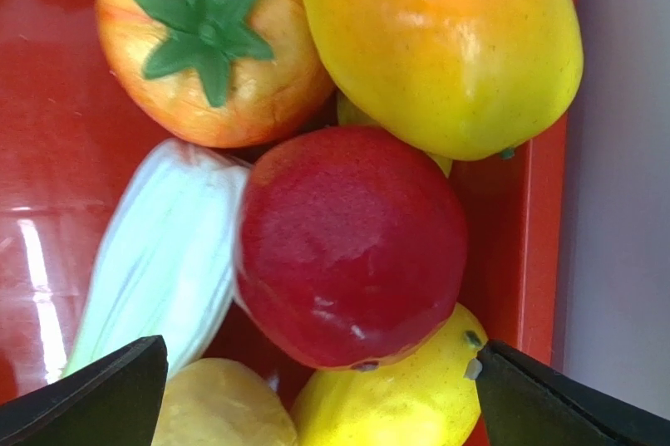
The off-center distance of the red fruit at [350, 245] from the gripper centerline is 0.9 cm to the right.
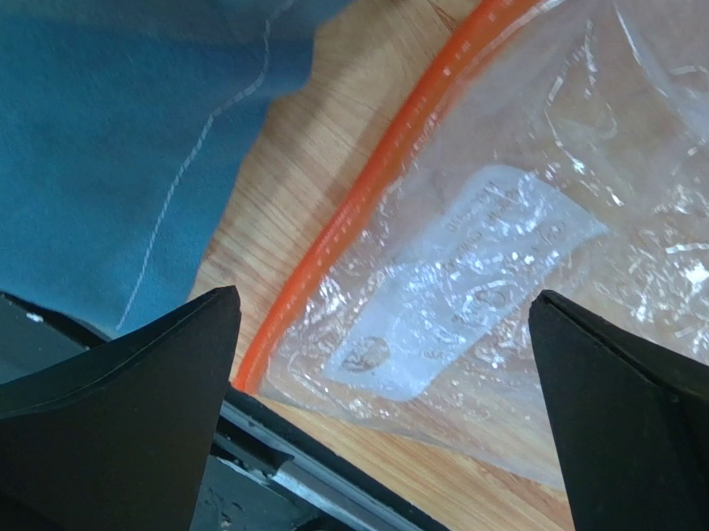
The off-center distance of the bag at [624, 217] from the gripper centerline is 9.3 cm to the right.
